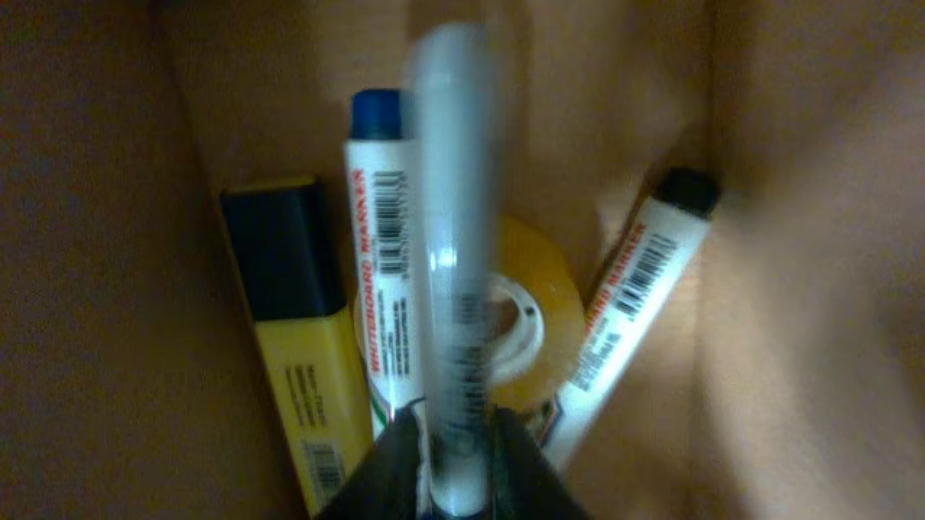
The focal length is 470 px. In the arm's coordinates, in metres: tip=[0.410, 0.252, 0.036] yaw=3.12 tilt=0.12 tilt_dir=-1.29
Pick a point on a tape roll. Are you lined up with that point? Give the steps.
Tape roll: pixel (535, 345)
Where the gripper would land: (457, 430)
Offset right in the picture ≈ 0.018 m
Offset up in the picture ≈ 0.005 m
Picture right, in the arm's axes = (cos(yaw), sin(yaw)) = (cos(3.12), sin(3.12)) = (-1.000, 0.022)
Picture up, in the arm's axes = (-sin(yaw), cos(yaw)) = (-0.022, -1.000)
Move = offset right × picture right + offset up × picture up = 0.018 × (-1.000, 0.022) + 0.005 × (-0.022, -1.000) = (-0.018, -0.005) m
Target = tip + move = (0.410, 0.252) + (-0.018, -0.005) = (0.392, 0.247) m
Distance to move = √((-0.018)² + (-0.005)²) = 0.019 m
Lined up (within 0.02 m)? 0.019 < 0.02, so yes
